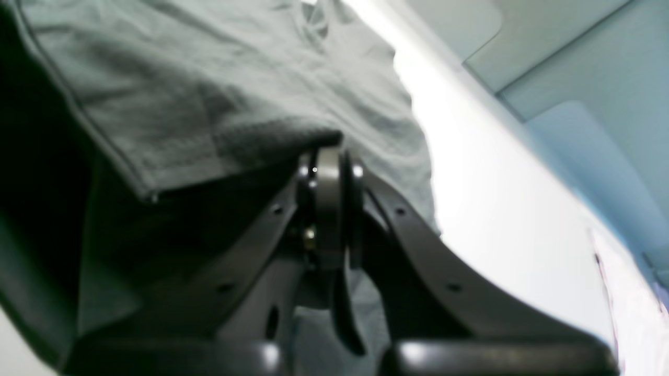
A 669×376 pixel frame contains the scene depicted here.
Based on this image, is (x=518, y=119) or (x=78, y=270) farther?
(x=518, y=119)

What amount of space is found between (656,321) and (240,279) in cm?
92.7

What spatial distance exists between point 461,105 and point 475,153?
3.96 inches

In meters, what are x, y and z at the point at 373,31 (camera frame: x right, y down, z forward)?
(0.049, -0.203, 0.369)

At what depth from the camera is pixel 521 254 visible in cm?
36.7

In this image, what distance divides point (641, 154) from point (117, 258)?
37.41 inches

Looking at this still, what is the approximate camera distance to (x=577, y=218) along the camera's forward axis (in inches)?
22.54

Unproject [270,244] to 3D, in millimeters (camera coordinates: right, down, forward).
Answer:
(-16, 14, 72)

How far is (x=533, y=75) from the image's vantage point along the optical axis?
22.81 inches

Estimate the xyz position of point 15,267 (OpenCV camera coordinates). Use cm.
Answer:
(-13.2, 3.2, 11.5)

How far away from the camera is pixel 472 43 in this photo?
557 mm

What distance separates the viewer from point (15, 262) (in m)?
0.115

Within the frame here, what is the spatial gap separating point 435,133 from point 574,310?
12.10 inches

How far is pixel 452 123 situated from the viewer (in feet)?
1.363

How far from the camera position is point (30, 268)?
116mm

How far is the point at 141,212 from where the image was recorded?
132mm

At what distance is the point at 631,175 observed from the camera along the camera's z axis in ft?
2.232

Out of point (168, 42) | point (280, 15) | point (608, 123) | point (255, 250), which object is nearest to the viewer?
point (255, 250)

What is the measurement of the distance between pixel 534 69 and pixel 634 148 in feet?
1.050

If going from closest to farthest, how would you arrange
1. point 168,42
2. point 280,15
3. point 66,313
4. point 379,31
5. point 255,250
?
point 255,250 → point 66,313 → point 168,42 → point 280,15 → point 379,31

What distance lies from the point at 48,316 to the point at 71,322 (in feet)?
0.034

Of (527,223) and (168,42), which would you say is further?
(527,223)

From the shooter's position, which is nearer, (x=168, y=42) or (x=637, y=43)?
(x=168, y=42)
